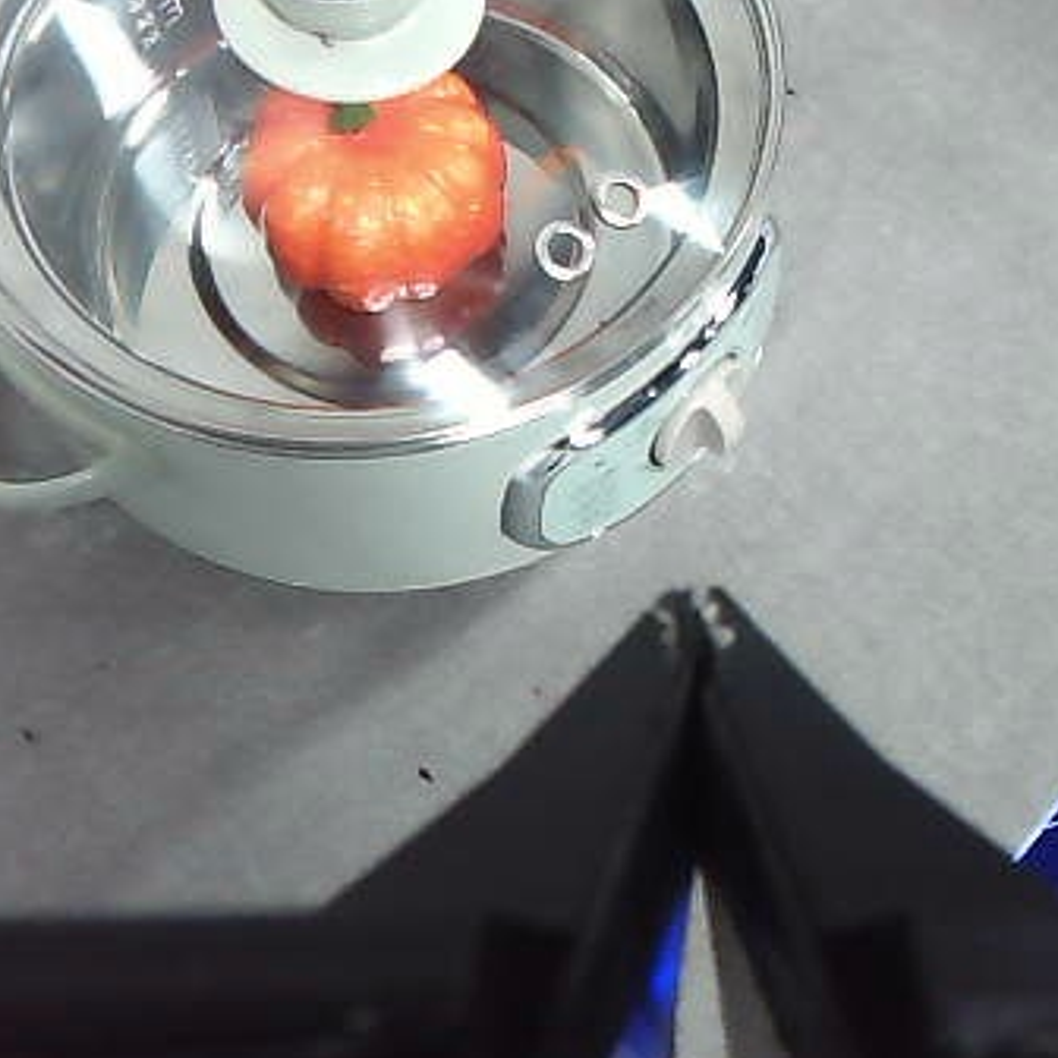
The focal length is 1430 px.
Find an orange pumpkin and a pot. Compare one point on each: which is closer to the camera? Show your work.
Orange pumpkin: pixel (373, 203), depth ≈ 41.6 cm
Pot: pixel (436, 426), depth ≈ 36.7 cm
Compare the depths: 36.7 < 41.6
Answer: pot
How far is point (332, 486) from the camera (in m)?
0.375
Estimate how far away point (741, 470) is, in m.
0.516
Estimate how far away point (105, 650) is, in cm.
46.9
